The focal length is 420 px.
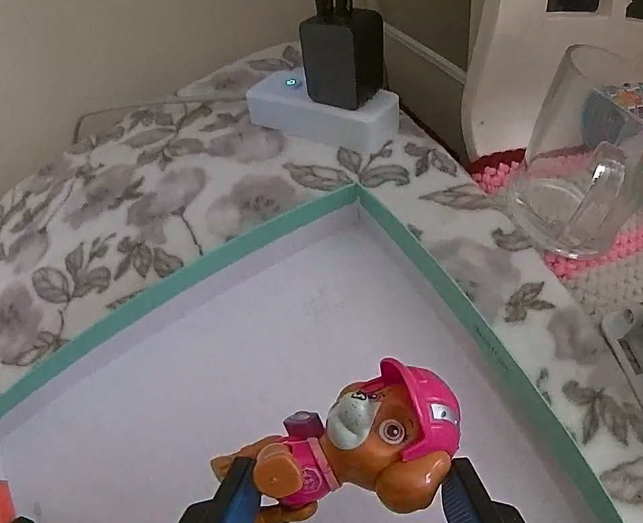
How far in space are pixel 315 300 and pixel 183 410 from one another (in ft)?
0.30

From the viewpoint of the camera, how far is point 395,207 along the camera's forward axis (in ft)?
0.85

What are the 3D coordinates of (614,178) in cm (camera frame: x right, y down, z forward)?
(12.7, -4.5, 15.0)

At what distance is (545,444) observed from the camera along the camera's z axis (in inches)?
5.87

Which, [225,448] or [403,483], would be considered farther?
[225,448]

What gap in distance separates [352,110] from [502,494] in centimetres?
25.1

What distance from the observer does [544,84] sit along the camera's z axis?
25.9 centimetres

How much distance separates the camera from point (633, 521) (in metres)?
0.13

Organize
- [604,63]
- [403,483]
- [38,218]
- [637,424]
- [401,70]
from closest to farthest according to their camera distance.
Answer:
[403,483] → [637,424] → [604,63] → [38,218] → [401,70]

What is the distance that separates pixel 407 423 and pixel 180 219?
22.9 cm

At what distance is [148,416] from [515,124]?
31.0 centimetres

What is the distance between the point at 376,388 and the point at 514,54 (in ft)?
0.78

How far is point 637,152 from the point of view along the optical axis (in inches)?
6.08

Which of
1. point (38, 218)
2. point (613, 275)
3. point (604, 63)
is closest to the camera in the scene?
point (604, 63)

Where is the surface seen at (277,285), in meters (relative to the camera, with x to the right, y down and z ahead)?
(-0.024, 0.013, 0.230)

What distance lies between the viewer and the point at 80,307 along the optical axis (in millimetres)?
253

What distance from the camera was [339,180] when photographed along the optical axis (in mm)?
280

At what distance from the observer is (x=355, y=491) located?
0.16 metres

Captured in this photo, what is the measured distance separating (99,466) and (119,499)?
0.02m

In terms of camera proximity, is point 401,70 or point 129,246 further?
point 401,70

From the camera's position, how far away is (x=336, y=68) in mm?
256

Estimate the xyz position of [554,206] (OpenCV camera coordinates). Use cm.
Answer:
(13.9, -4.0, 22.4)

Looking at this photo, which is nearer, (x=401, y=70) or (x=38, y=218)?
(x=38, y=218)
